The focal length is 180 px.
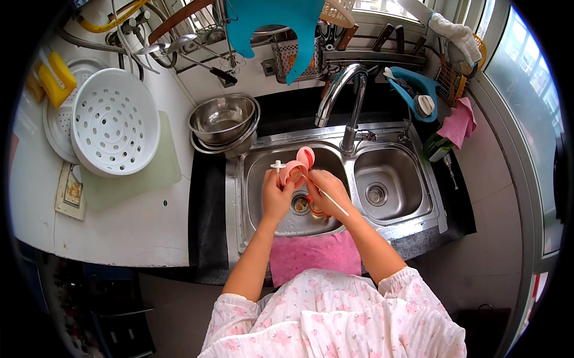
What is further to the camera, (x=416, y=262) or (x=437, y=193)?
(x=416, y=262)

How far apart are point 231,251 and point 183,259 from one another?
16.4 centimetres

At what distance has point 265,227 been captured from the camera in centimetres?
36.5

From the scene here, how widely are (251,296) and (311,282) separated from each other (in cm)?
13.6

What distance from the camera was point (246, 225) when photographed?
0.578 meters

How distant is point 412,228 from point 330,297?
1.375ft

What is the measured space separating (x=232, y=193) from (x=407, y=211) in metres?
0.702

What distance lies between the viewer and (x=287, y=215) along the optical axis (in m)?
0.758

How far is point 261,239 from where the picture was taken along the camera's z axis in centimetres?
35.5

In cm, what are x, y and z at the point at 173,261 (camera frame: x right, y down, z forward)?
(-33.4, 23.8, 40.8)

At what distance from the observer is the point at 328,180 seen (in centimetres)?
37.3

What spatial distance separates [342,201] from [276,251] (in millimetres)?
286

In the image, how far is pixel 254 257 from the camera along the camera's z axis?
1.120ft

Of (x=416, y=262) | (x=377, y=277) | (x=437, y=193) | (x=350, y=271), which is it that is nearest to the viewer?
(x=377, y=277)

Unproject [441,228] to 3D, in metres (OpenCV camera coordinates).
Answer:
(0.559, 0.183, 0.485)

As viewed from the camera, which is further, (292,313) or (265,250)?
(265,250)

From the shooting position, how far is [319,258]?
511 millimetres

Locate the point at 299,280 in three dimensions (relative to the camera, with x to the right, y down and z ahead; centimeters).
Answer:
(2.0, 22.0, 35.1)

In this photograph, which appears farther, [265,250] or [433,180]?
[433,180]

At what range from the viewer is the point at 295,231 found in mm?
731

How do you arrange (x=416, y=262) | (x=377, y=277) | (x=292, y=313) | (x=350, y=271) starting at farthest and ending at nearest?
1. (x=416, y=262)
2. (x=350, y=271)
3. (x=377, y=277)
4. (x=292, y=313)

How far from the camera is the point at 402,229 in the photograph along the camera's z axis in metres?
0.510

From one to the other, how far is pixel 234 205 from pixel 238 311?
38.1cm
